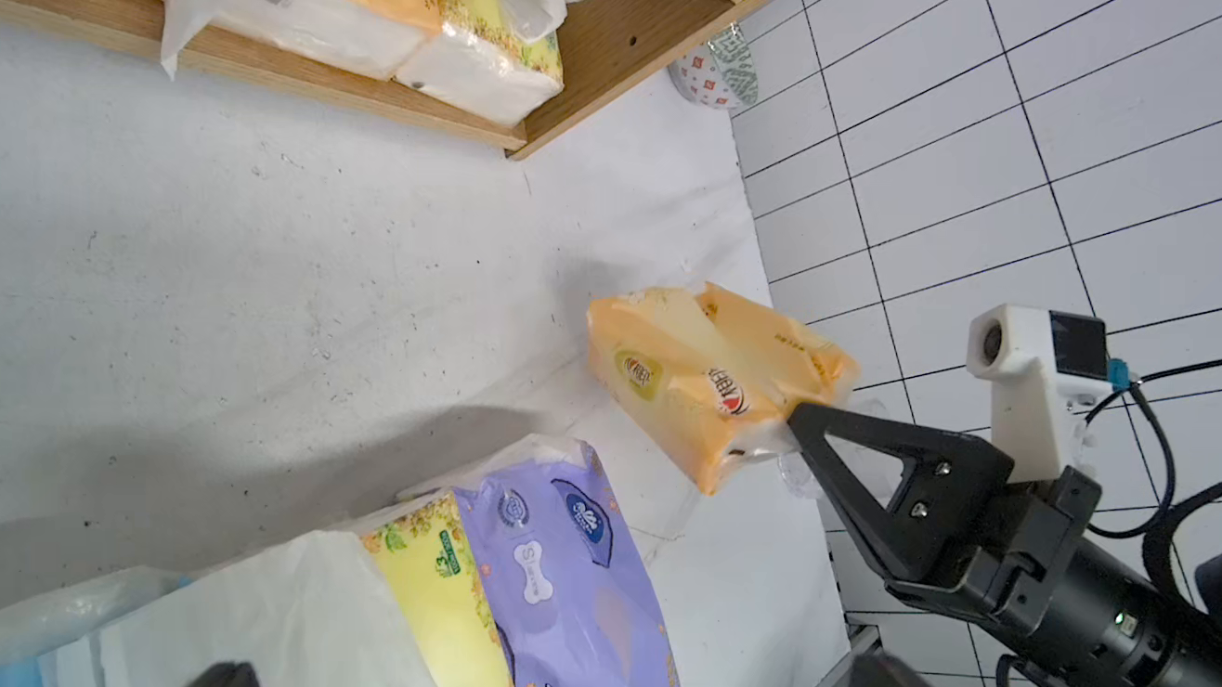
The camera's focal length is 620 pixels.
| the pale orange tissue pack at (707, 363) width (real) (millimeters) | 102 |
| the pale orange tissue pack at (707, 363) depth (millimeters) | 304 |
